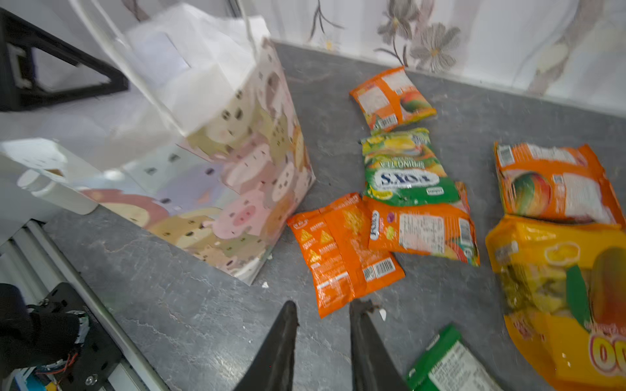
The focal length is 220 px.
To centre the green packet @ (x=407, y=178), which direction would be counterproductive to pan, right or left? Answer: Left
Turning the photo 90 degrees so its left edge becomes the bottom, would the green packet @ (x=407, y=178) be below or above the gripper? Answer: Above
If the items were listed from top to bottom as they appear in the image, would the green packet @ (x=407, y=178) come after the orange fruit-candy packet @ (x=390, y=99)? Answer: Yes
